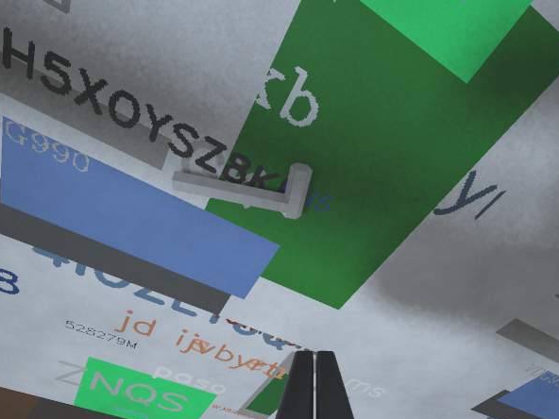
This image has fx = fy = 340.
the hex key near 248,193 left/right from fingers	Left 3 cm.
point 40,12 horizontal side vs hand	Left.
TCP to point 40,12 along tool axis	8 cm.
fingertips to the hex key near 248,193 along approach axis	7 cm.
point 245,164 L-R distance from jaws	Left 3 cm.
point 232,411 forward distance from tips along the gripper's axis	9 cm.
